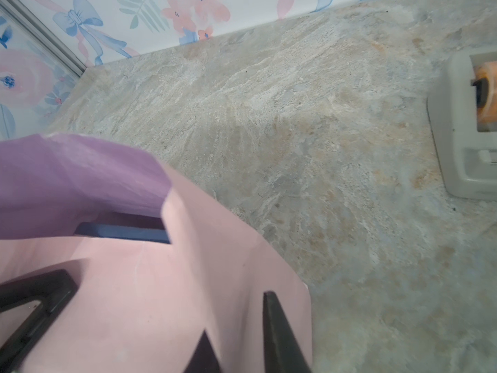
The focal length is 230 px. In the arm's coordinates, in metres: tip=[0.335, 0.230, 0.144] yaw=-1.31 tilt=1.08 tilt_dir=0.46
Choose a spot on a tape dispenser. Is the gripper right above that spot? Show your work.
Tape dispenser: pixel (485, 127)
Where the gripper would land: (245, 304)
Offset right in the picture ≈ 0.171 m
Offset up in the picture ≈ 0.120 m
Picture right, in the arm's axes = (cos(yaw), sin(yaw)) = (cos(-1.31), sin(-1.31)) = (0.258, -0.966)
Picture up, in the arm's axes = (-sin(yaw), cos(yaw)) = (0.966, 0.258)
Move = offset right · picture right + offset up · picture up = 0.171 · (0.258, -0.966) + 0.120 · (0.966, 0.258) = (0.160, -0.134) m
New position = tip + move = (0.335, 0.230) + (0.160, -0.134) = (0.495, 0.096) m
Length of the move = √(0.160² + (-0.134)²) = 0.209 m
Lined up (within 0.02 m)? 0.209 ≥ 0.02, so no
